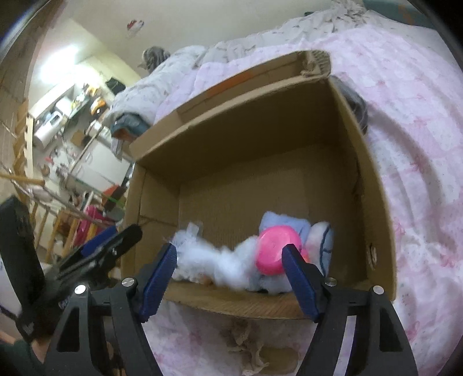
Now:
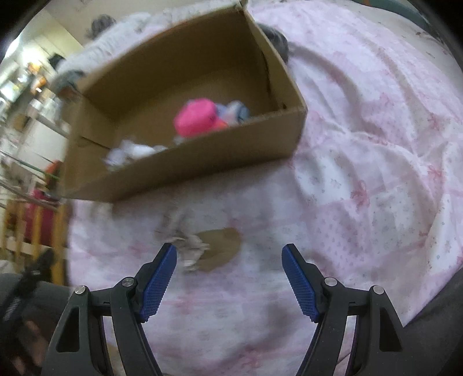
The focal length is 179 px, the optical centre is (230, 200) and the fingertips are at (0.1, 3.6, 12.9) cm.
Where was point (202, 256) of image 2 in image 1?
[262, 370]
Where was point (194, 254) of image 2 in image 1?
[254, 368]
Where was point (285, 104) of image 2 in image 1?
[373, 244]
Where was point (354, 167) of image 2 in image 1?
[417, 308]
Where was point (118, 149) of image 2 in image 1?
[184, 232]
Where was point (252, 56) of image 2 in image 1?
[335, 137]
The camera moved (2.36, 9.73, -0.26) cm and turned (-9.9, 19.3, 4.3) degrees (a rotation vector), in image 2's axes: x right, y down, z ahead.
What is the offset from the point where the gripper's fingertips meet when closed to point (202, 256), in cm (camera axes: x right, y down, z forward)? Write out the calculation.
Same point in image 1: (262, 370)
Lens distortion: too large to triangulate
Depth ≈ 15.7 cm
Right of the camera ≈ -2.5 cm
Down from the camera ≈ 5.1 cm
From the fingertips = (right, down, depth) − fingertips = (-2.5, 5.1, 15.7) − (0.1, 3.6, 12.9) = (-2.6, 1.5, 2.8) cm
If I closed now, would that point be between the fingertips? no
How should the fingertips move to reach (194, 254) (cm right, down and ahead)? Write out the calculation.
Same point in image 1: (254, 368)
Lens distortion: too large to triangulate
Depth ≈ 14.7 cm
Right of the camera ≈ -3.1 cm
Down from the camera ≈ 4.7 cm
From the fingertips = (right, down, depth) − fingertips = (-3.1, 4.7, 14.7) − (0.1, 3.6, 12.9) = (-3.2, 1.1, 1.8) cm
If I closed now, would that point be between the fingertips? maybe
